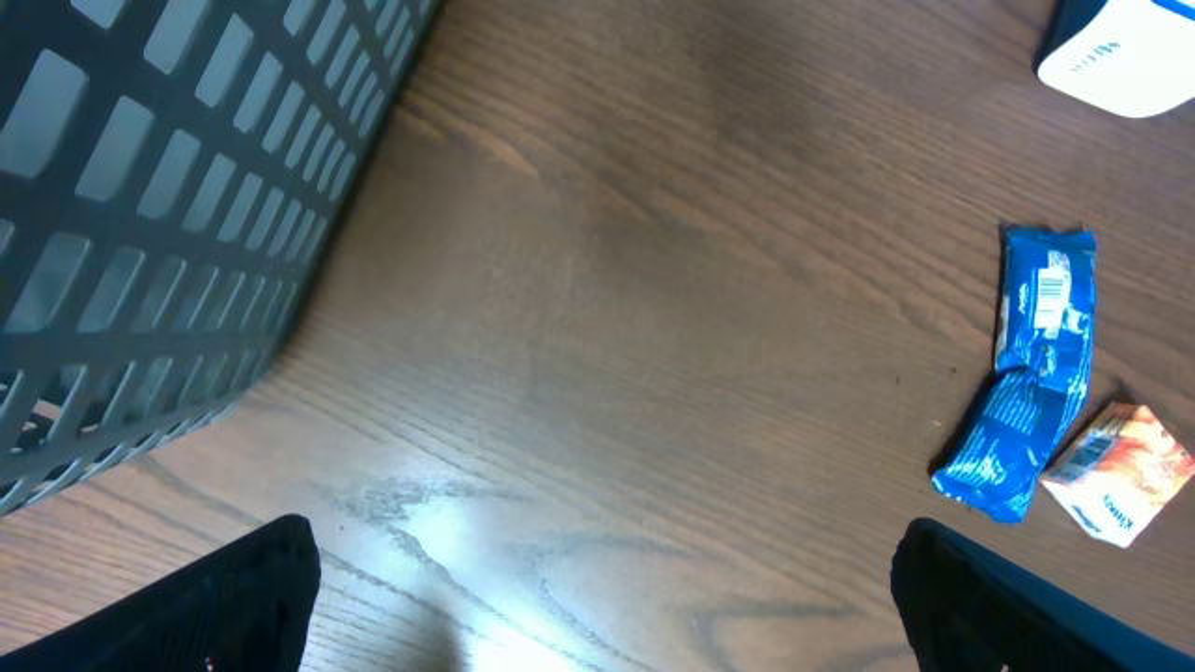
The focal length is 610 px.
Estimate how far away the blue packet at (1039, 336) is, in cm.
39.4
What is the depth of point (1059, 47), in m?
0.371
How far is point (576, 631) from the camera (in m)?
0.364
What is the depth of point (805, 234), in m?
0.381
